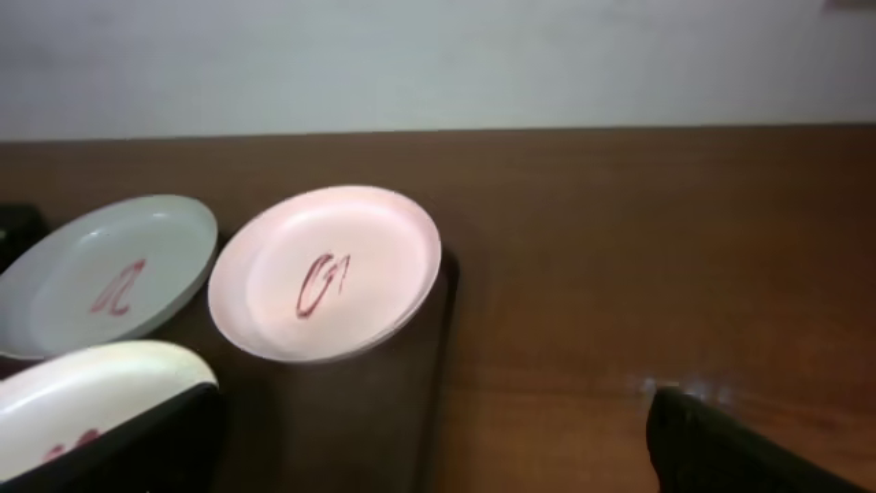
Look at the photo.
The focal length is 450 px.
Quick one: lateral offset from the jaws to the white plate at (326, 269)?
a. right by 93mm
b. left by 93mm
b. left by 93mm
Let me know the depth of the white plate at (326, 269).
a. 211mm
b. 377mm
c. 118mm
d. 66mm
b. 377mm
